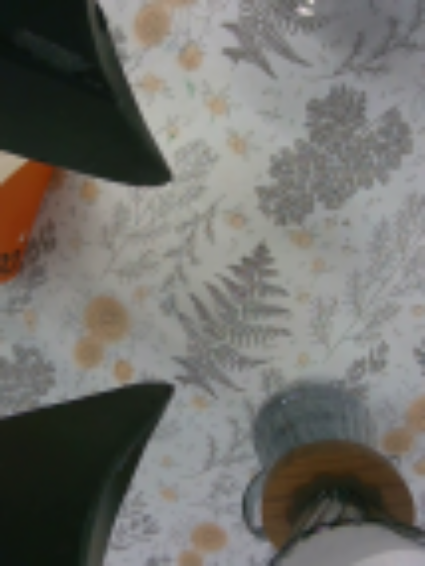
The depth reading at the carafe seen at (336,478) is 22 centimetres.
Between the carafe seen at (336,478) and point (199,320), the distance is 16 centimetres.
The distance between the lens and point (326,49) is 27 centimetres.
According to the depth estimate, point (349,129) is 28 centimetres from the camera.
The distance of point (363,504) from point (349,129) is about 27 centimetres.
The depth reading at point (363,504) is 21 centimetres.
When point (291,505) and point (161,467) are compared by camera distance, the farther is point (161,467).
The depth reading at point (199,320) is 32 centimetres.
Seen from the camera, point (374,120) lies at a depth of 27 centimetres.
